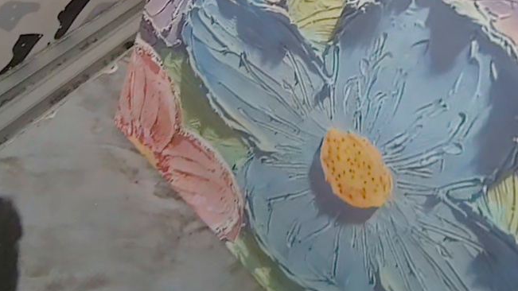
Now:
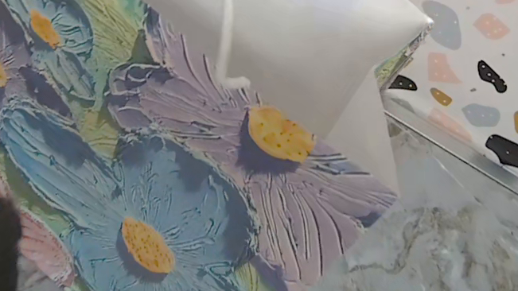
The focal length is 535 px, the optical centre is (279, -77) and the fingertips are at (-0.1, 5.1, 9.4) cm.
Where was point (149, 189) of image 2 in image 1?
[372, 81]
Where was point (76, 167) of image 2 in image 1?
[273, 64]
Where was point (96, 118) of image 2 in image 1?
out of view
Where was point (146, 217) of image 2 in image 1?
[359, 125]
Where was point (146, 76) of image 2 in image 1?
out of view
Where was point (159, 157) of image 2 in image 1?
[401, 24]
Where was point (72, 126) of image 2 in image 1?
[280, 2]
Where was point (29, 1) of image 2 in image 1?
out of view
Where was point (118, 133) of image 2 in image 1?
out of view
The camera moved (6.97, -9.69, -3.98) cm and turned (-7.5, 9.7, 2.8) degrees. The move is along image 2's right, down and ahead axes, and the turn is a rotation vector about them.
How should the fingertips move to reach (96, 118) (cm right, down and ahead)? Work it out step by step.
Same point in image 1: out of view, so can't triangulate
Depth by eye ≈ 26.6 cm
Right of the camera ≈ -9.1 cm
Down from the camera ≈ 9.0 cm
Offset = (right, down, depth) - fingertips = (-9.1, 9.0, 26.6) - (-0.1, 5.1, 9.4) = (-9.0, 3.9, 17.2) cm
Is that point where the fingertips would close? no
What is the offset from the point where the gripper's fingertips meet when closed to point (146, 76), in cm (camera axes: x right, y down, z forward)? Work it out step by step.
Same point in image 1: out of view, so can't triangulate
Depth by eye ≈ 23.3 cm
Right of the camera ≈ -5.8 cm
Down from the camera ≈ 6.2 cm
Offset = (right, down, depth) - fingertips = (-5.8, 6.2, 23.3) - (-0.1, 5.1, 9.4) = (-5.7, 1.1, 13.9) cm
Is that point where the fingertips would close? no
